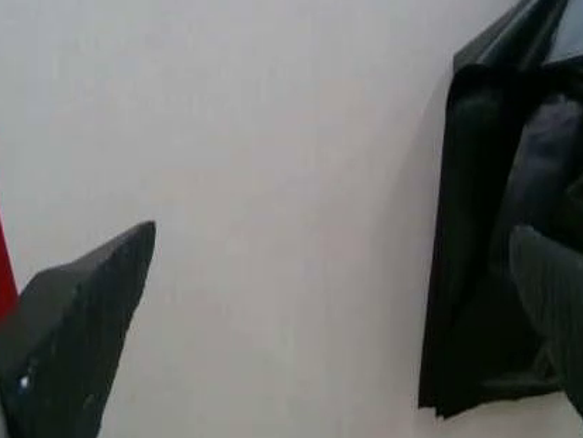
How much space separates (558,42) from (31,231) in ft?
1.641

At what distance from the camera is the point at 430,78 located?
441mm

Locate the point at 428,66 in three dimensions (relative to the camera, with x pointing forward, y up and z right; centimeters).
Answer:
(43.8, 10.8, 13.2)

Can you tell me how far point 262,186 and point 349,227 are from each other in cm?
9.6

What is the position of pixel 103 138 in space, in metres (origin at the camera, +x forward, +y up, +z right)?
(0.458, 0.059, -0.186)

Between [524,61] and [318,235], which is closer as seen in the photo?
[524,61]

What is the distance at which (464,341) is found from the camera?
0.430 m

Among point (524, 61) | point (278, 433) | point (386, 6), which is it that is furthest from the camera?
point (278, 433)

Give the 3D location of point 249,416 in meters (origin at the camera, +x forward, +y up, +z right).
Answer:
(0.526, -0.172, -0.047)

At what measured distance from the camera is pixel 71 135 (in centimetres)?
45.8

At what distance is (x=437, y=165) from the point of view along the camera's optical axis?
0.461 meters

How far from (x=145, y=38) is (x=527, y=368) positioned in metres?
0.437

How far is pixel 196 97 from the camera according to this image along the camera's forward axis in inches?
17.65

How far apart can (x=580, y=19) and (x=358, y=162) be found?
0.204 meters

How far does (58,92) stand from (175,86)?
0.115 m

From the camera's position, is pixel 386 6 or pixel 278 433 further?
pixel 278 433

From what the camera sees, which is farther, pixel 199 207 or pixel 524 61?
pixel 199 207

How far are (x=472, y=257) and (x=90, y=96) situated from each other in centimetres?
37.8

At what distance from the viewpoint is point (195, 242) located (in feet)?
1.577

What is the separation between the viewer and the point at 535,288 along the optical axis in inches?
4.37

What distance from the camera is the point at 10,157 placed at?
1.518ft

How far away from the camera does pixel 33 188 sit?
470 mm

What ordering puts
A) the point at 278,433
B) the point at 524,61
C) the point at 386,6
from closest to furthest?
the point at 524,61
the point at 386,6
the point at 278,433
